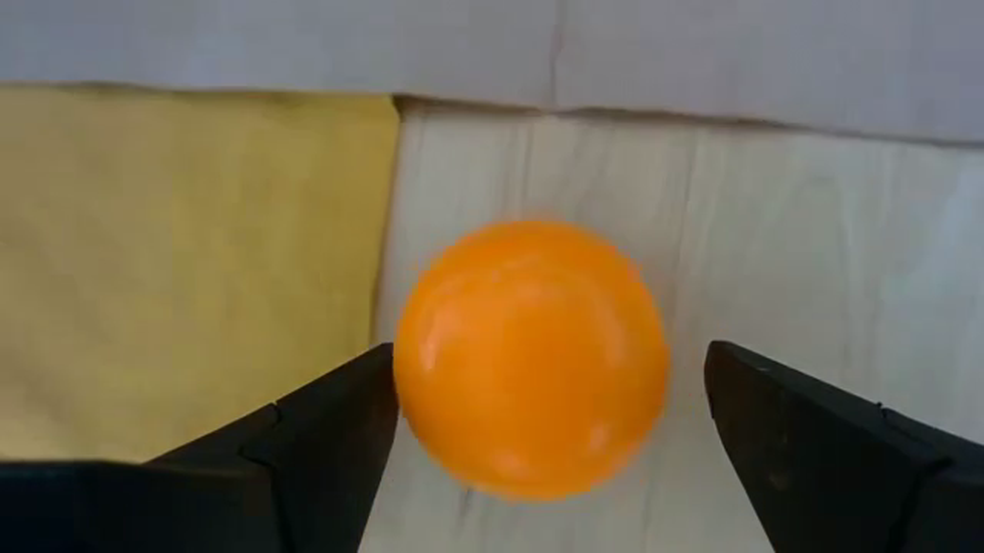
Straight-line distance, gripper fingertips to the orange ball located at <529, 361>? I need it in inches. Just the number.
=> 1
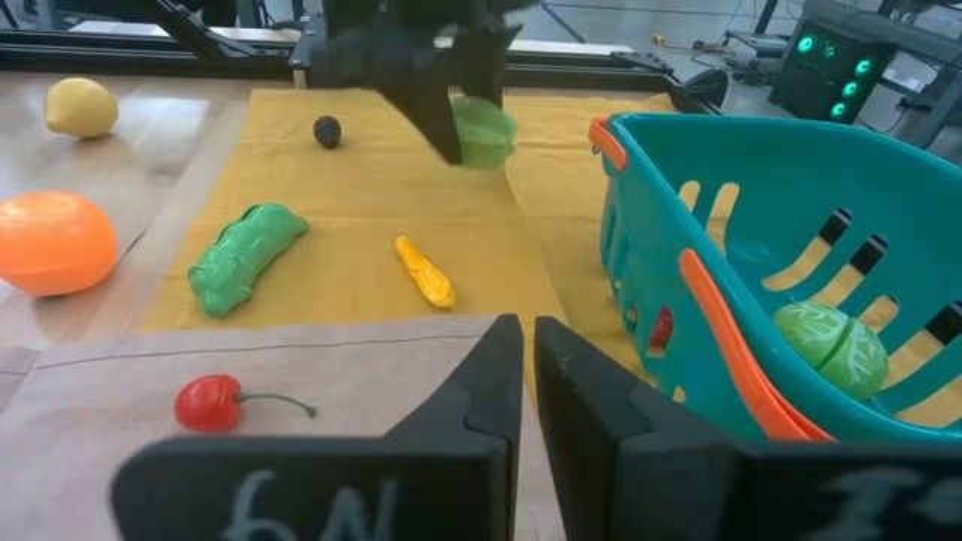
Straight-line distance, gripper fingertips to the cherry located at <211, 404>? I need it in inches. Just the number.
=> 6
